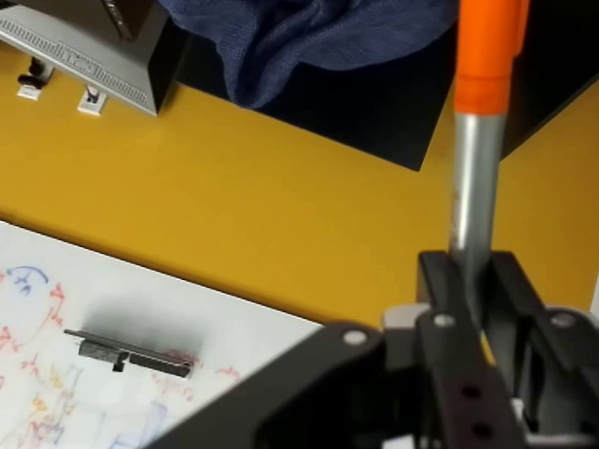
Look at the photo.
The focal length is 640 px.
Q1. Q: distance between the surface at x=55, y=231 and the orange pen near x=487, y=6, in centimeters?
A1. 185.3 cm

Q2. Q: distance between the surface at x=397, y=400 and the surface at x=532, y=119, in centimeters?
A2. 95.7 cm

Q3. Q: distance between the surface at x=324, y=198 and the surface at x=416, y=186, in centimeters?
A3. 23.9 cm

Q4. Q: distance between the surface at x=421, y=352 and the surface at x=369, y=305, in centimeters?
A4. 142.7 cm

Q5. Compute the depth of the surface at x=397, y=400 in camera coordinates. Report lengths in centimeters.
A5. 12.2 cm

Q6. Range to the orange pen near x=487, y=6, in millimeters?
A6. 133 mm

